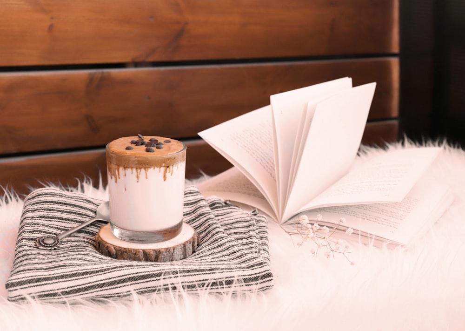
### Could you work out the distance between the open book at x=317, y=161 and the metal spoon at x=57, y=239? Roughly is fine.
32 centimetres.

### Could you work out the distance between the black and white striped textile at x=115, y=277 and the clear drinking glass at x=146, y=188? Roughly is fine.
9 centimetres.

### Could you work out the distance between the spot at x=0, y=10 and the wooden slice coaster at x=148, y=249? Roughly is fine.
50 centimetres.

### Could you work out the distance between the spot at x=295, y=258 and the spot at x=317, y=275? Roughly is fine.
4 centimetres.

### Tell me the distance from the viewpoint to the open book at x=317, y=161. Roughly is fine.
86 centimetres.

